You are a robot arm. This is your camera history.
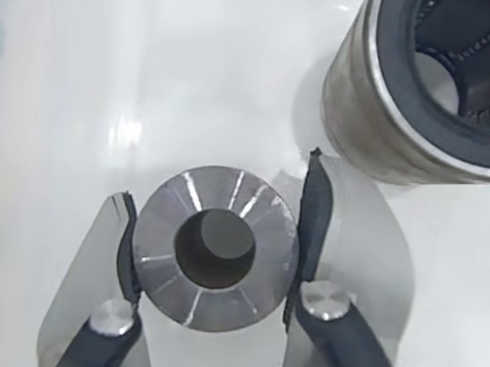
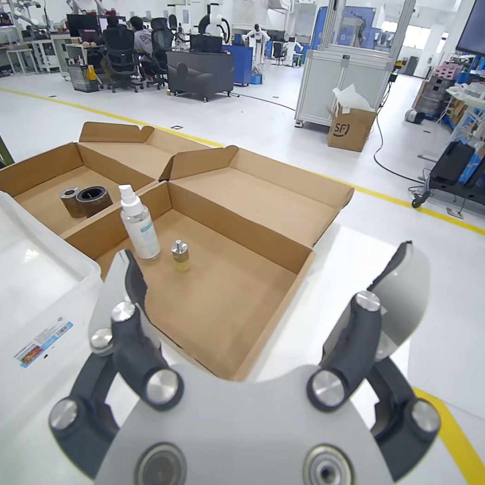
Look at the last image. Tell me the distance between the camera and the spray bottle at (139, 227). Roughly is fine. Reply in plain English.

Close to 13 inches.

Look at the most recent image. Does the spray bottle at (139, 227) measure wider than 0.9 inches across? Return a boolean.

True

